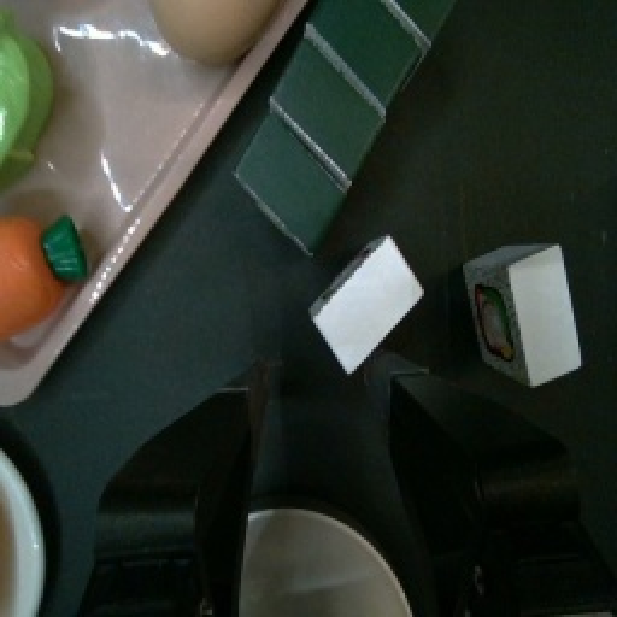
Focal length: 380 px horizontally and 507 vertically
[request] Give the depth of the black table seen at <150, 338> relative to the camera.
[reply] Around 16.7 cm.
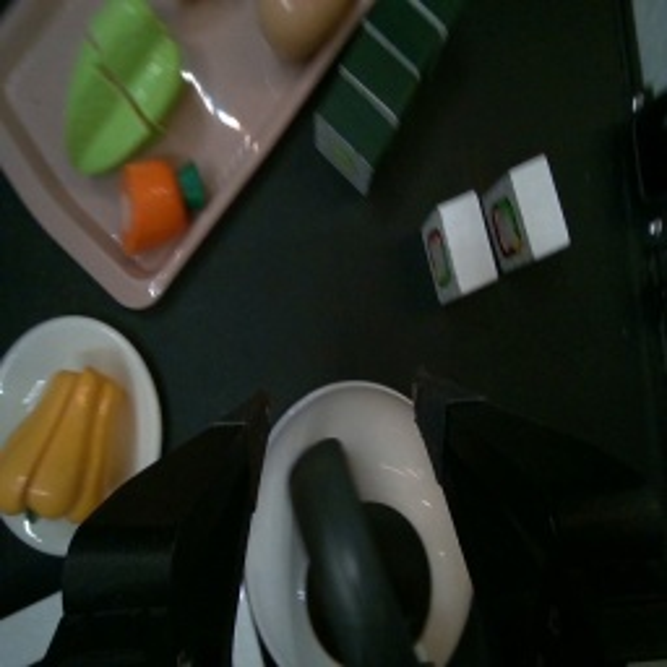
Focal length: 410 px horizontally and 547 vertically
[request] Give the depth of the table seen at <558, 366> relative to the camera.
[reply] Around 24.2 cm.
